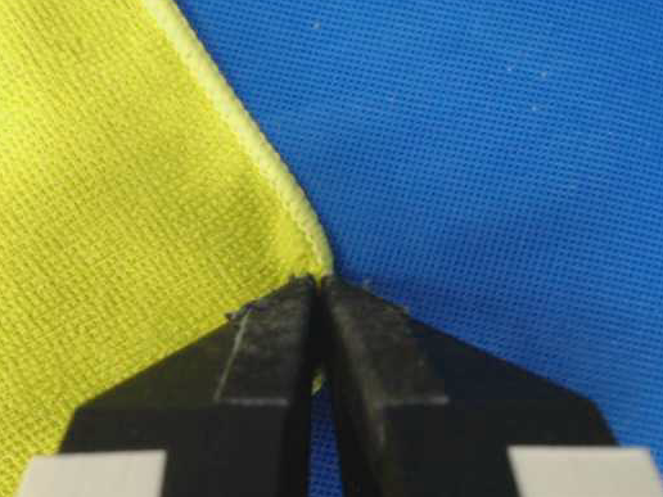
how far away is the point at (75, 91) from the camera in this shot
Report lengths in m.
0.145 metres
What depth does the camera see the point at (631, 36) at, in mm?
159 millimetres
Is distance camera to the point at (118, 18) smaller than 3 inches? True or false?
false
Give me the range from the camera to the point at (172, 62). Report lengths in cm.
15.0 centimetres
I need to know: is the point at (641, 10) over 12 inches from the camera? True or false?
false
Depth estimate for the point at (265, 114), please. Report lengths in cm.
15.2 centimetres
